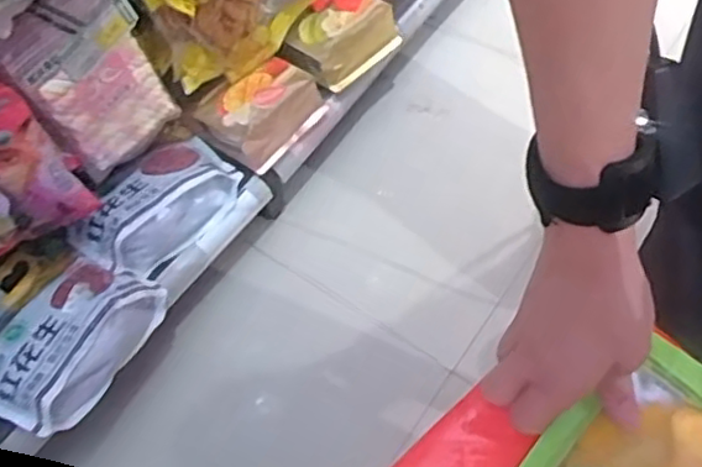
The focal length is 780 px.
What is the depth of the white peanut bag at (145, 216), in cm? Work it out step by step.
Opposite edges: (214, 150), (102, 264)
Actual size ≈ 20.3 cm
Size in pixels = √((214 − 102)² + (264 − 150)²) = 160 px
Depth = focal length × actual size ÷ size in pixels = 780 × 20.3 ÷ 160 = 99.0 cm
